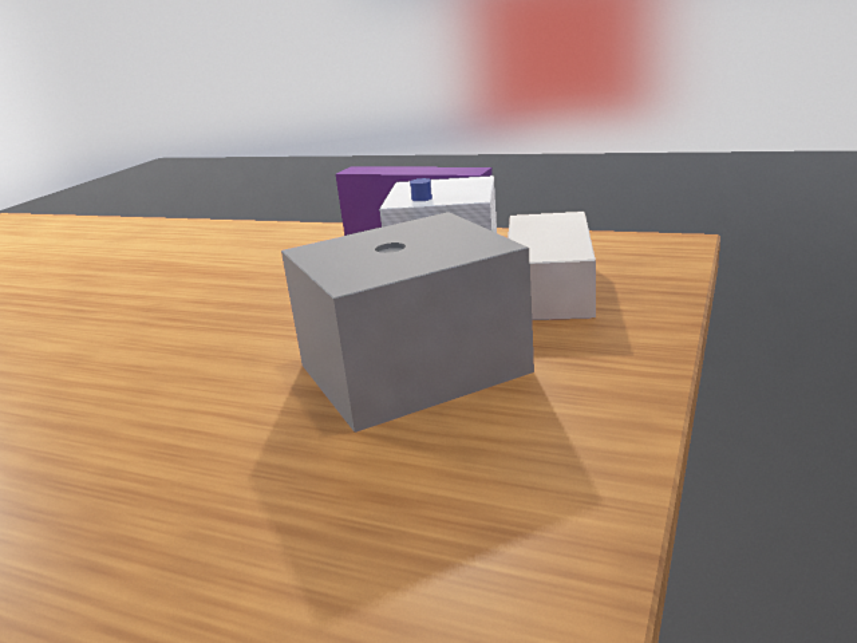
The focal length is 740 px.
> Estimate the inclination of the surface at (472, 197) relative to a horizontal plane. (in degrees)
1°
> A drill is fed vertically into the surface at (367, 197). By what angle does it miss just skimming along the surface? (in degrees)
0°
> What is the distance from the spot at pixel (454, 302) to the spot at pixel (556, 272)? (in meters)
0.110 m
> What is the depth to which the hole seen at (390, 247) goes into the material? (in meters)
0.003 m
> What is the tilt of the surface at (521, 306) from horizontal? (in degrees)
90°
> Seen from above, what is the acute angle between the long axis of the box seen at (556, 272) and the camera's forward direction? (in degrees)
10°
